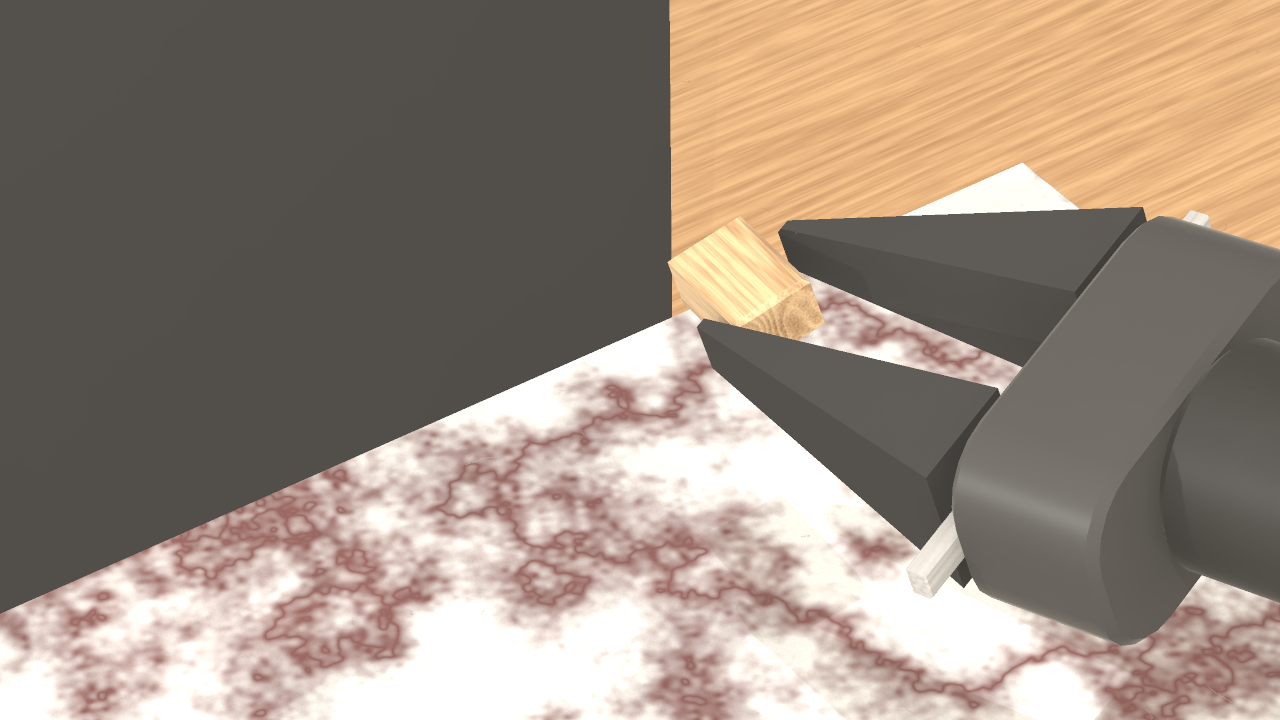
- How much more distant than the spot at pixel 752,238 is the spot at pixel 395,292?
A) 61.7cm
B) 538.3cm
C) 127.1cm
D) 261.5cm
- A
- From the camera's point of view, is the spot at pixel 480,199 or the spot at pixel 1153,277 farther away?
A) the spot at pixel 480,199
B) the spot at pixel 1153,277
- A
- What's the camera depth reading for the block at 745,284?
A) 109.6cm
B) 170.9cm
C) 70.3cm
D) 266.5cm
- A
- Please compare the spot at pixel 985,603 and the spot at pixel 794,331 and say which is nearer to the camera.
A) the spot at pixel 985,603
B) the spot at pixel 794,331
- B
